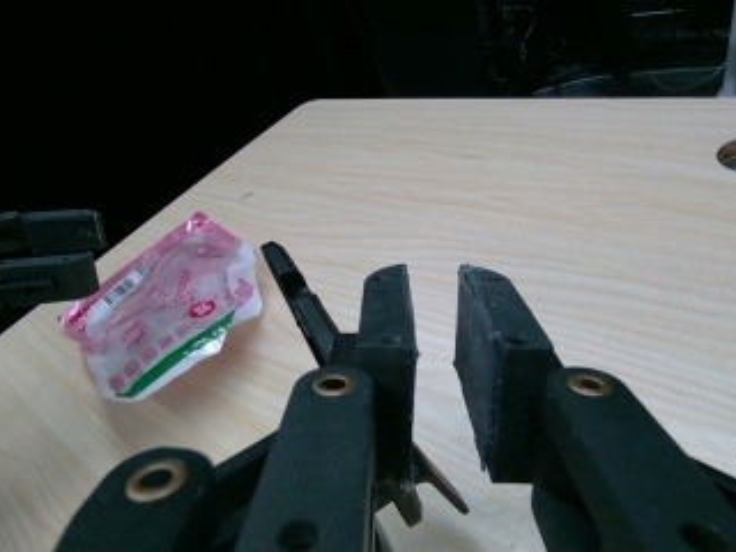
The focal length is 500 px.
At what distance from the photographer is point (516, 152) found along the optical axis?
44.1 cm

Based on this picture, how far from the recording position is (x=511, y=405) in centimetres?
7.8

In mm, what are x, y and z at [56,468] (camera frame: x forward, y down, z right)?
(342, 129, -208)

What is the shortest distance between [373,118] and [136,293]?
32.8cm

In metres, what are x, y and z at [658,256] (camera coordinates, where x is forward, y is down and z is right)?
(0.302, -0.012, 0.181)

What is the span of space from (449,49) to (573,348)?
58.01 inches

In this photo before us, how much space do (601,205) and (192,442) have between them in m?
0.321

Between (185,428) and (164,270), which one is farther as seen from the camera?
(164,270)

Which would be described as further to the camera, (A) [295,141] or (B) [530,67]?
(B) [530,67]

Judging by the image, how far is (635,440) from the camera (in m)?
0.058

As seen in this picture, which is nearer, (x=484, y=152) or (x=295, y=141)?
(x=484, y=152)

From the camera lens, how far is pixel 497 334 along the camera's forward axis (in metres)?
0.080

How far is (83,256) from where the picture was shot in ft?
0.859

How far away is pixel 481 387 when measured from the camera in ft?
0.282

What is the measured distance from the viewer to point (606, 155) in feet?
1.297

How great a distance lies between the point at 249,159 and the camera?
623 millimetres

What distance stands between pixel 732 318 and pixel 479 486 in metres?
0.162

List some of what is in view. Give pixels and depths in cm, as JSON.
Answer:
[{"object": "packet", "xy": [162, 304], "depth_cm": 39.5}]
